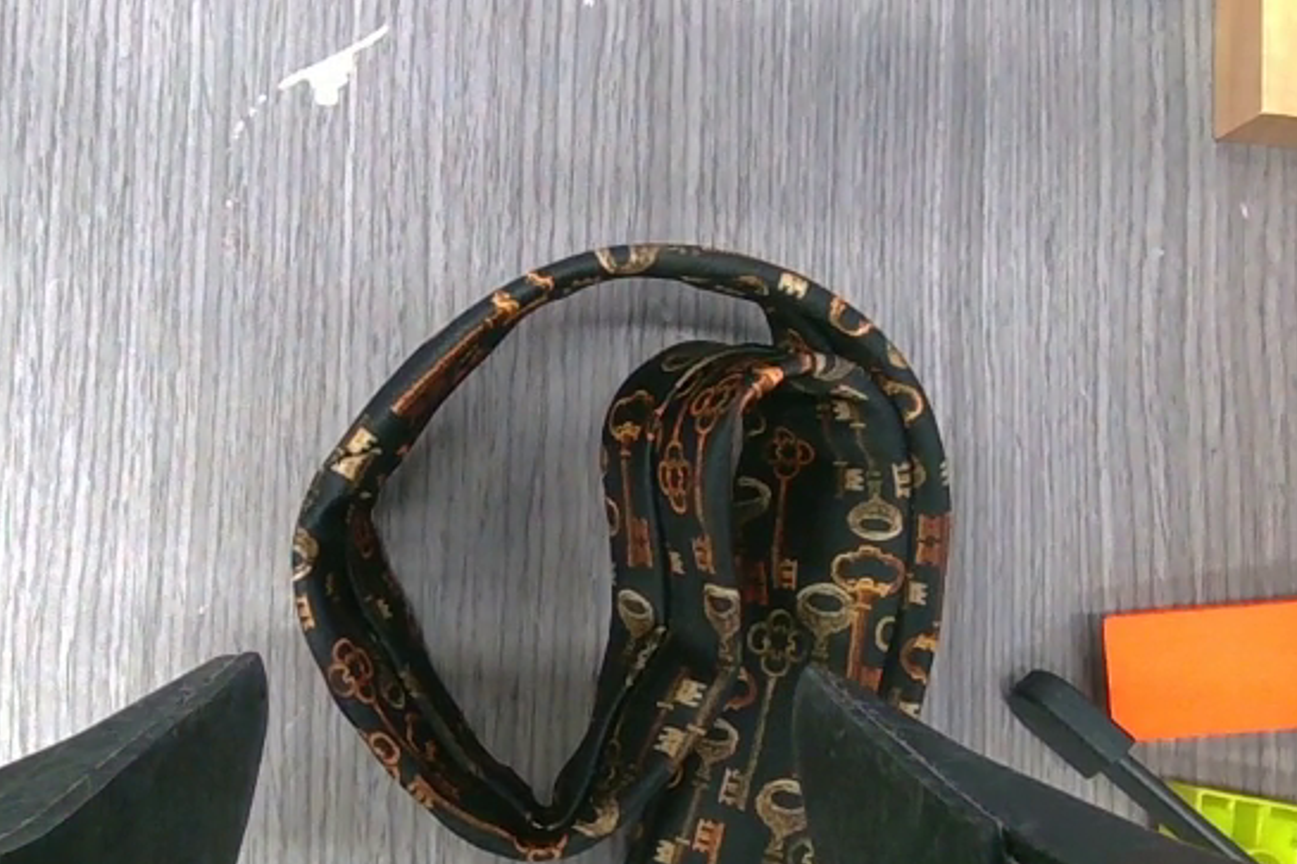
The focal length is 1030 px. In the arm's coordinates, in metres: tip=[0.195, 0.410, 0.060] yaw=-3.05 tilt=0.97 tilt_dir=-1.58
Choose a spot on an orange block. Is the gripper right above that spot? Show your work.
Orange block: pixel (1245, 667)
Where the gripper would land: (491, 677)
Gap right in the picture ~ 0.143 m
Gap up in the picture ~ 0.002 m
Picture right, in the arm's axes = (cos(yaw), sin(yaw)) = (cos(-3.05), sin(-3.05)) = (-0.996, -0.091)
Picture up, in the arm's axes = (-sin(yaw), cos(yaw)) = (0.091, -0.996)
Move = gap right * picture right + gap up * picture up = 0.143 * (-0.996, -0.091) + 0.002 * (0.091, -0.996) = (-0.142, -0.015) m
New position = tip + move = (0.195, 0.410) + (-0.142, -0.015) = (0.053, 0.395) m
Distance to move = sqrt((-0.142)**2 + (-0.015)**2) = 0.143 m
Lined up (within 0.02 m)? 0.143 >= 0.02, so no
